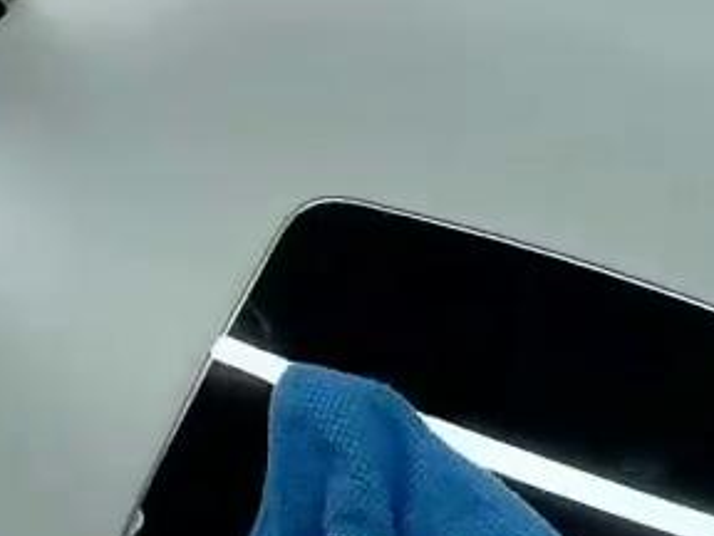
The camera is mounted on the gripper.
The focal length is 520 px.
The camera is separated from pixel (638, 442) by 125mm.
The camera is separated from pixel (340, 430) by 119mm.
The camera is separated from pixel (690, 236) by 158mm.
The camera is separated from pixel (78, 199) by 238mm.
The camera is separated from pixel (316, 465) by 117mm.
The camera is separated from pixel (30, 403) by 182mm.
